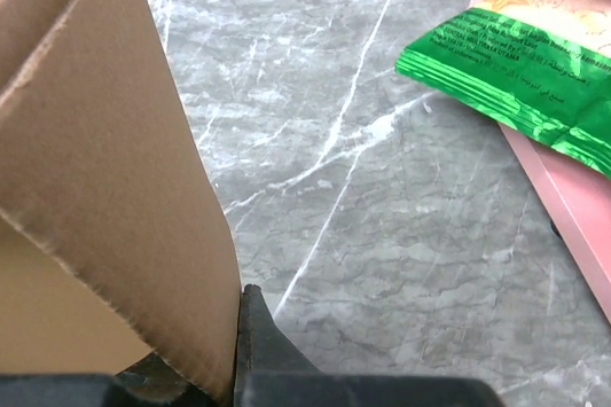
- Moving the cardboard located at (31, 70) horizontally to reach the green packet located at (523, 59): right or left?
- Right
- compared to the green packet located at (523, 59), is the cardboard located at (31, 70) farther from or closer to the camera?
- Closer
